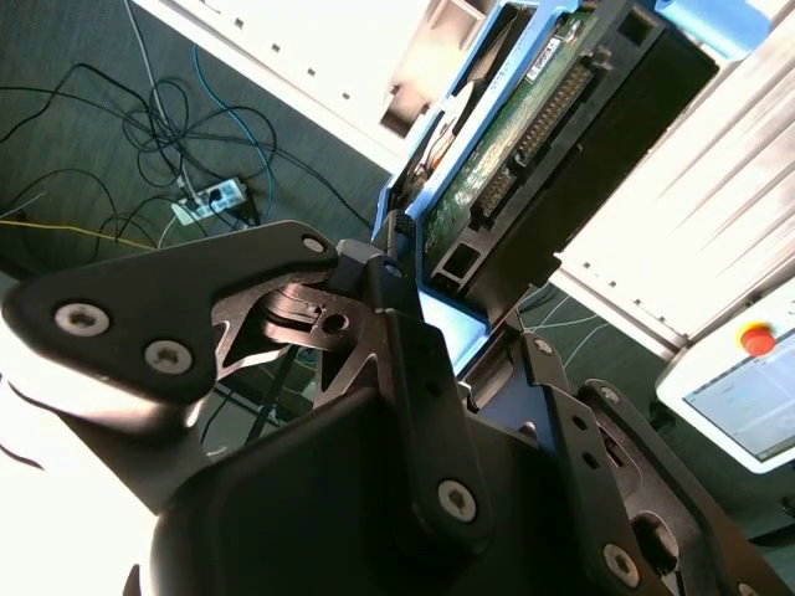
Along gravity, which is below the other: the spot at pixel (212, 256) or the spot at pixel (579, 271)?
spot at pixel (579, 271)
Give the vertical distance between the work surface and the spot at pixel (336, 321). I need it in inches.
16.4
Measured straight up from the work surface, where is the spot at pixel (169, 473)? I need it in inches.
18.7
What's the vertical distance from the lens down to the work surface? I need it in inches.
20.3
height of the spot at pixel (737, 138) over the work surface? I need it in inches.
0.0
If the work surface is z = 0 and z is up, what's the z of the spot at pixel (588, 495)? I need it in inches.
18.0
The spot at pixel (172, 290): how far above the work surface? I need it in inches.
17.8
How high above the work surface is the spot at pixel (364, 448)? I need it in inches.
18.2
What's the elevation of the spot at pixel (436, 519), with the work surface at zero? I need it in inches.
18.7
